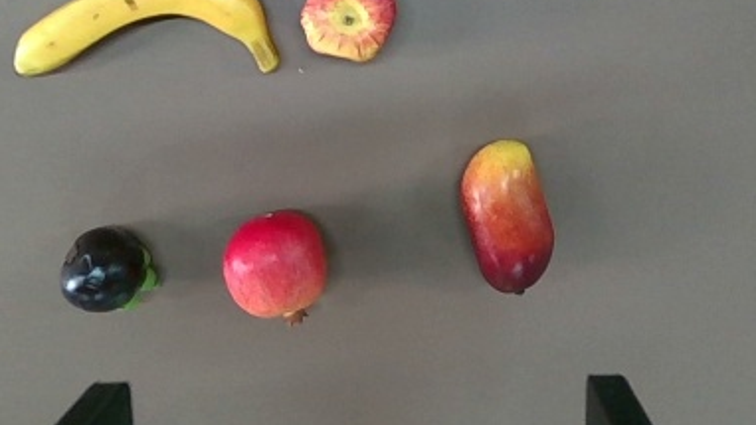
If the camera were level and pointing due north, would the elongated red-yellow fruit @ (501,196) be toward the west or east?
east

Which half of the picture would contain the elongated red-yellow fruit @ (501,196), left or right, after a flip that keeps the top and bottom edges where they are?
left

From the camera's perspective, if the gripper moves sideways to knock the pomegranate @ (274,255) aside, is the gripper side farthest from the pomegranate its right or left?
right

